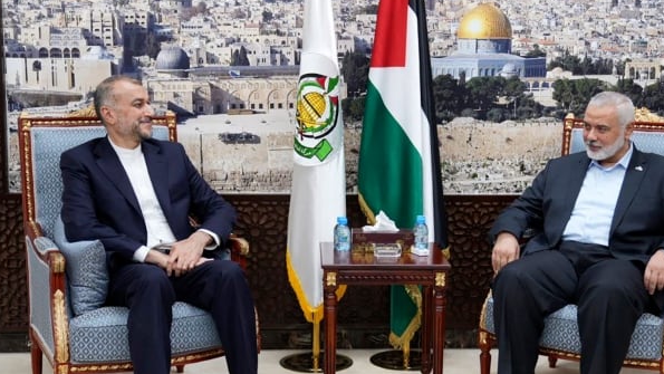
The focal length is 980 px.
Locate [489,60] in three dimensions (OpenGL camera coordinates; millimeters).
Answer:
(710, 569, -4381)

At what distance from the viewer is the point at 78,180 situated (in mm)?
3611

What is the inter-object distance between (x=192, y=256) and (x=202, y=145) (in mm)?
960

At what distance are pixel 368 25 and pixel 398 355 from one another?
149 centimetres

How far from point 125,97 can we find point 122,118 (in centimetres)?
8

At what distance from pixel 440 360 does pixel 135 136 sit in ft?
4.66

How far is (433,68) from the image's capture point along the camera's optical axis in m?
4.37

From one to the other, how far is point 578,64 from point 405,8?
0.89 metres

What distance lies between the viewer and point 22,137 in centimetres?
381

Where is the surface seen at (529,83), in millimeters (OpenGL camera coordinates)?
(895, 471, -4392)

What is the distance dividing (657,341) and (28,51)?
288 centimetres

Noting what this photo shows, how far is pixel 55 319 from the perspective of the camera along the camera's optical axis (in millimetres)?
3323

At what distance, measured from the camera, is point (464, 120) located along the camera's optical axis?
173 inches

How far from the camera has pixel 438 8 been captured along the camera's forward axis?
4.36 metres

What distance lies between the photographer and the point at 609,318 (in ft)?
10.7

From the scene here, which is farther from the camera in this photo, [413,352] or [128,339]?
[413,352]

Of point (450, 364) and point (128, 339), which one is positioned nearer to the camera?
point (128, 339)

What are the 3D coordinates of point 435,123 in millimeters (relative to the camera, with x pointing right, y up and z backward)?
(445, 273, -4171)

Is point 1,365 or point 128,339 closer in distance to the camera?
point 128,339

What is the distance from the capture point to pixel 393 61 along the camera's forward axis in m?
4.09

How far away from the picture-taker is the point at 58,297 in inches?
131
